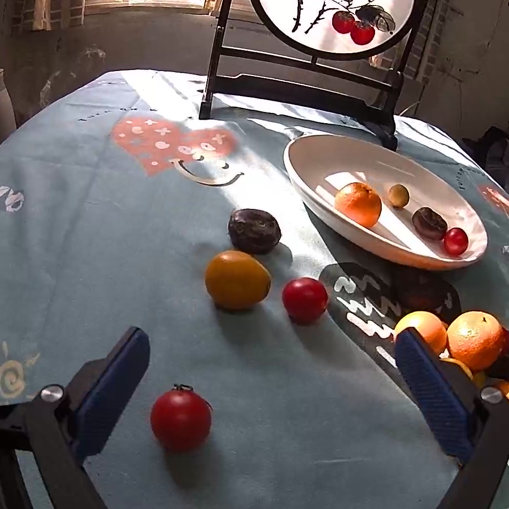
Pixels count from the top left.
would the yellow fruit at (238, 281) be more than 1.6 cm across
Write 1 for yes and 0 for no.
1

Which is closer to where the photo was taken from, the yellow fruit at (238, 281) or the dark fruit at (255, 231)?
yellow fruit

depth of the white plate at (320, 164)
(Unit: centimeters) Just the number.
38.5

Please estimate how far the dark fruit at (255, 231) lies from the white plate at (320, 164). (Unit: centimeters) Just the number.
18.1

